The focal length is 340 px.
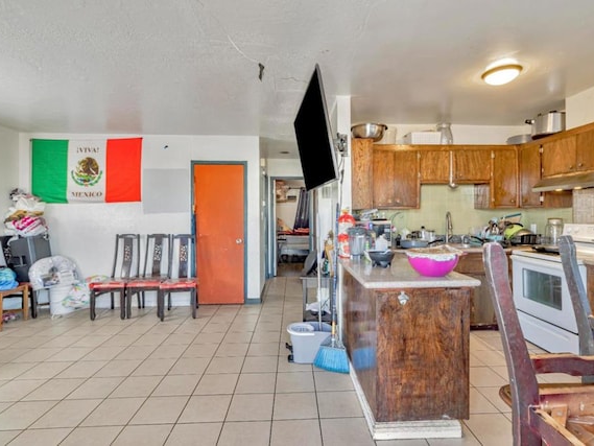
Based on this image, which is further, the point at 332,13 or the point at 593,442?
the point at 332,13

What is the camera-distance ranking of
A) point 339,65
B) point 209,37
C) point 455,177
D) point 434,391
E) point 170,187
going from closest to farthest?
1. point 434,391
2. point 209,37
3. point 339,65
4. point 455,177
5. point 170,187

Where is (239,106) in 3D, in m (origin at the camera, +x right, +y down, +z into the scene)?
(-0.59, -1.20, 3.46)

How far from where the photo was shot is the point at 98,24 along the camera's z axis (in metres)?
2.04

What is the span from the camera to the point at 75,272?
4529 millimetres

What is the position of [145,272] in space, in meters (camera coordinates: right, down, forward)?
(-2.03, 0.66, 4.54)

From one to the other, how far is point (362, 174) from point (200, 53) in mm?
2065

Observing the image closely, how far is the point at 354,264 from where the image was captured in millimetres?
2438

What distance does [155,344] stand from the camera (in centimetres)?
334

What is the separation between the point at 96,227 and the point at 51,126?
53.7 inches

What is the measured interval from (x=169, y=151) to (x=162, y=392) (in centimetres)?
328

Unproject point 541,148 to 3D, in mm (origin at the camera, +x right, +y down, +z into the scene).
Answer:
(2675, -811, 3624)

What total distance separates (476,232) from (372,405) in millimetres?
3121

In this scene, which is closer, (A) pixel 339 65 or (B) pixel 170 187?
(A) pixel 339 65

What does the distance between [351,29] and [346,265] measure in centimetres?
156

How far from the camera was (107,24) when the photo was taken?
2034 mm

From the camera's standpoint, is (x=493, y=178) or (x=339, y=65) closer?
(x=339, y=65)

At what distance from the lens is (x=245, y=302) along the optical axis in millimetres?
4799

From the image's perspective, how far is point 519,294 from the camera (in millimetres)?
3346

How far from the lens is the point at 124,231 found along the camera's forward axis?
15.4 ft

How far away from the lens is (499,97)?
3.31 m

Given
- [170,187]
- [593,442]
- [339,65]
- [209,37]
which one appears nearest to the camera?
[593,442]

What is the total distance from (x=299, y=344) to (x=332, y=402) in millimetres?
653
